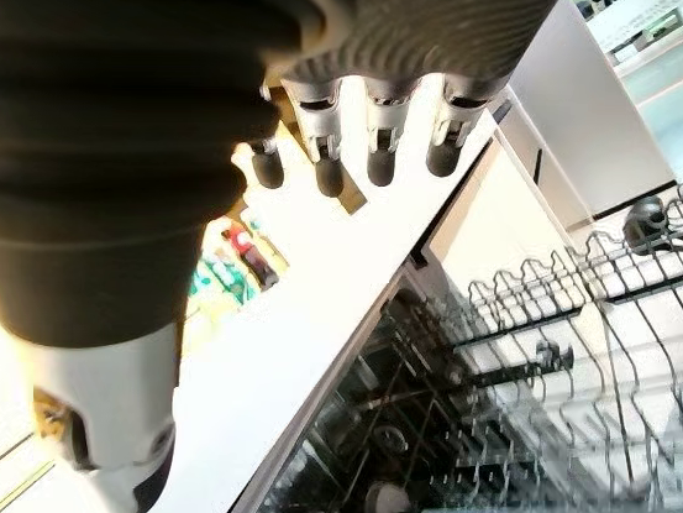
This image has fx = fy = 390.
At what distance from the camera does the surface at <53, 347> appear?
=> 2.4 inches
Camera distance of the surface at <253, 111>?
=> 2.6 inches
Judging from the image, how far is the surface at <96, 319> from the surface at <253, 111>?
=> 1.7 inches
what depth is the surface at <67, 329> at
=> 2.4 inches
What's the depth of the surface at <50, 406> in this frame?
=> 2.6 inches
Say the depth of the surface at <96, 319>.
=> 2.4 inches
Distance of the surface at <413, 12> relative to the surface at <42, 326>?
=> 3.3 inches
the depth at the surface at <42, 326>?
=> 2.4 inches
